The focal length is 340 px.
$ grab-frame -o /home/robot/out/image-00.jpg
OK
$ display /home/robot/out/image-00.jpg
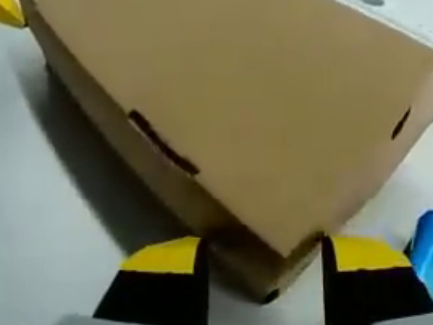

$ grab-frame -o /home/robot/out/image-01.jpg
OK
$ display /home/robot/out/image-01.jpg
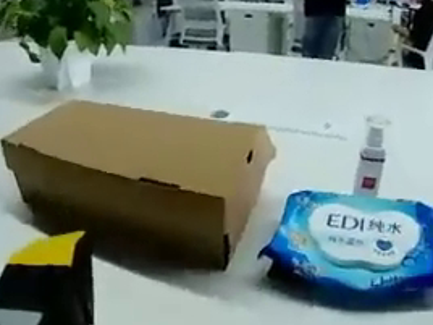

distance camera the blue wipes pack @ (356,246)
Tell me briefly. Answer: 28.9 centimetres, roughly.
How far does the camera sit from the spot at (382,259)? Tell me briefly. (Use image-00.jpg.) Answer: The camera is 9.0 centimetres from the spot at (382,259).
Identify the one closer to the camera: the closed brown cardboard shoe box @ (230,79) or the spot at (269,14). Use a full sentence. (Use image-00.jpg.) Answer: The closed brown cardboard shoe box @ (230,79) is nearer the lens.
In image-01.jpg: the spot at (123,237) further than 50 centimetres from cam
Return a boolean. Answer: False
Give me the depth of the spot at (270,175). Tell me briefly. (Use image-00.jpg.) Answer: 11.3 centimetres or so.
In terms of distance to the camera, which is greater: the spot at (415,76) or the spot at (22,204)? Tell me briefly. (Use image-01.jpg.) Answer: The spot at (415,76) sits farther back.
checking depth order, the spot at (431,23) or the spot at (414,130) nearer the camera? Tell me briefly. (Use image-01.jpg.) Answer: The spot at (414,130), by the look of it.
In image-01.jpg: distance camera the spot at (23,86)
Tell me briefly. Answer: 87.0 centimetres, roughly.
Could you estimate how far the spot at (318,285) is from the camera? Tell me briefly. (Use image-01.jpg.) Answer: 27.6 centimetres.
